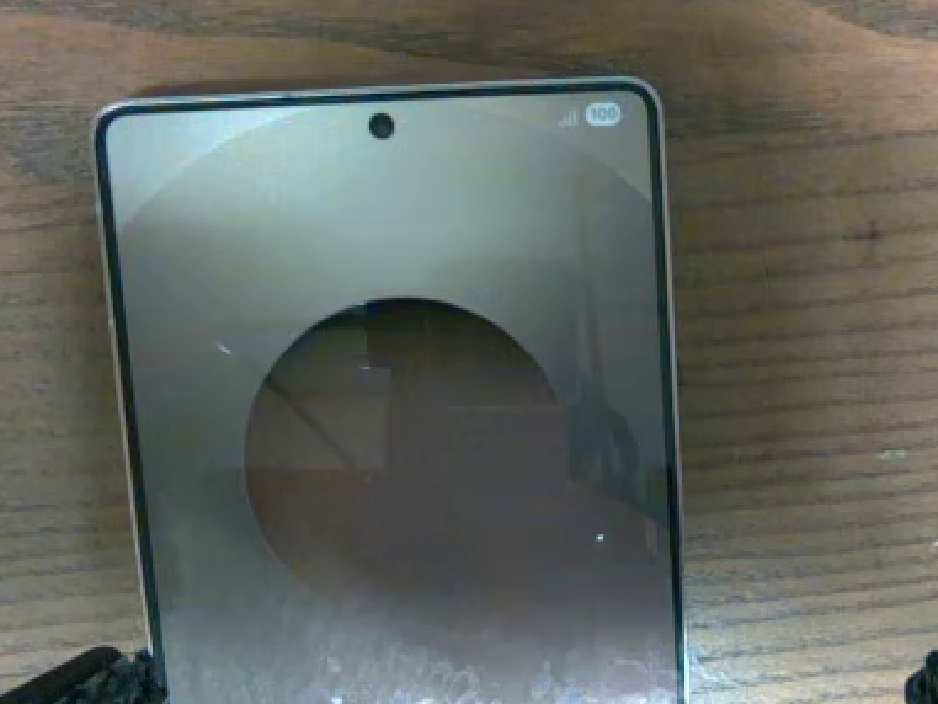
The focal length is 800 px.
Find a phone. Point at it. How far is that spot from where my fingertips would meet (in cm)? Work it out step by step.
Where the fingertips would meet: pixel (525, 700), depth ≈ 9.5 cm
Phone: pixel (387, 247), depth ≈ 11.0 cm
Ahead = object depth - fingertip depth = 11.0 - 9.5 = 1.5 cm
Right of the fingertips ≈ -1.9 cm
Down from the fingertips ≈ -5.7 cm
Total distance = √(ahead² + right² + down²) = √(1.5² + (-1.9)² + (-5.7)²) = 6.2 cm
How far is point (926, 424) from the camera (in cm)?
13.1
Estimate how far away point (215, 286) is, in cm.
10.8
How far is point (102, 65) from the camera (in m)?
0.11
